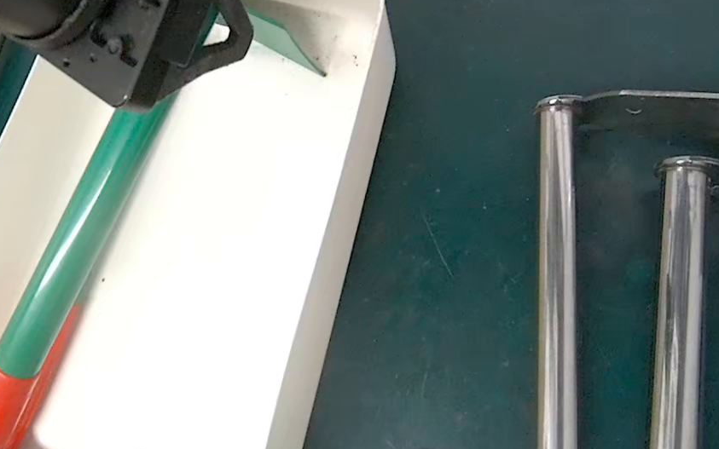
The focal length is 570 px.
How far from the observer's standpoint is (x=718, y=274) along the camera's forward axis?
326mm

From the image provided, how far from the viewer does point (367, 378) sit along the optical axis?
0.345m

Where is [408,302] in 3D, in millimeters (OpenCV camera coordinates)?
(25, 40, 353)

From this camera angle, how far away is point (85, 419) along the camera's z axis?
0.370 m

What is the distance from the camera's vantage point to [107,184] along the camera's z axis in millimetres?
284

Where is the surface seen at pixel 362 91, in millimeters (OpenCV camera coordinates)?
(0, -69, 313)

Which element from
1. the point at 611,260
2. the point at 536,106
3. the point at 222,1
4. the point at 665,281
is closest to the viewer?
the point at 222,1

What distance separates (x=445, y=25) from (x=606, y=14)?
0.317ft

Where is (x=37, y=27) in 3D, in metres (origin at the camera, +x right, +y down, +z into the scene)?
(-0.101, -0.058, 0.162)

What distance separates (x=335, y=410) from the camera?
34.4 cm

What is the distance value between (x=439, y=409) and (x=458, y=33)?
225mm

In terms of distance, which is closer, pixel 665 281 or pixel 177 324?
pixel 665 281

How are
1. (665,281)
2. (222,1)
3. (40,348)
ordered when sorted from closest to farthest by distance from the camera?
(222,1), (40,348), (665,281)

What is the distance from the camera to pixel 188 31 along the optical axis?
0.606 feet

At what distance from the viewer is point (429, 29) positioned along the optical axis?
404 millimetres

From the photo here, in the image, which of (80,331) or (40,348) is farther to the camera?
(80,331)

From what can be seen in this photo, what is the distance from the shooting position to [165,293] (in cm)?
38.4

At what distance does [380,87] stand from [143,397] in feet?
0.784

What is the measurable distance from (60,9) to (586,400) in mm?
295

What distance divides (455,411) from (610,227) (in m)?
0.126

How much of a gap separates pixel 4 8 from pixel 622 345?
12.33 inches

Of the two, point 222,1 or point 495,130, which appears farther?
point 495,130

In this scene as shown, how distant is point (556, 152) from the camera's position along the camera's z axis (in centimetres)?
33.3
